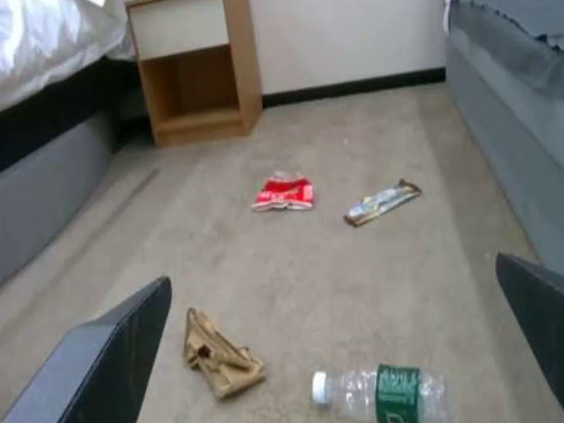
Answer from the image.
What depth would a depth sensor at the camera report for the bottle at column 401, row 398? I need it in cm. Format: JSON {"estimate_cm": 50.7}
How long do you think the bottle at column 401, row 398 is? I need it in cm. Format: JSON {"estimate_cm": 17.5}
